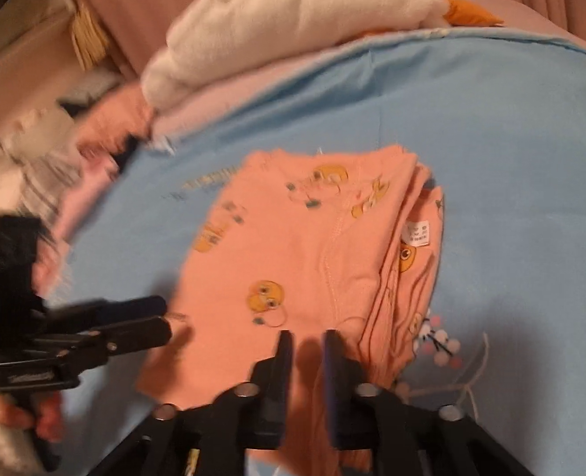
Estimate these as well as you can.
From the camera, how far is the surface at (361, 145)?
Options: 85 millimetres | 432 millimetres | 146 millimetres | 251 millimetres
251 millimetres
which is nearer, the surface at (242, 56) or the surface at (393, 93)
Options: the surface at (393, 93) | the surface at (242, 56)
the surface at (393, 93)
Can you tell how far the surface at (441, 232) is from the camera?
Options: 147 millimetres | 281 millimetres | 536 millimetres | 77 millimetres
147 millimetres
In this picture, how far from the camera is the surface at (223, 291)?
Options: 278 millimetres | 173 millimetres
173 millimetres
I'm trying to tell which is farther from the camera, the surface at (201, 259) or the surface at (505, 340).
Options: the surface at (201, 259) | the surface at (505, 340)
the surface at (201, 259)
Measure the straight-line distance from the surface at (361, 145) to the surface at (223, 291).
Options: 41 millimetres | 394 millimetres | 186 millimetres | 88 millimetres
186 millimetres
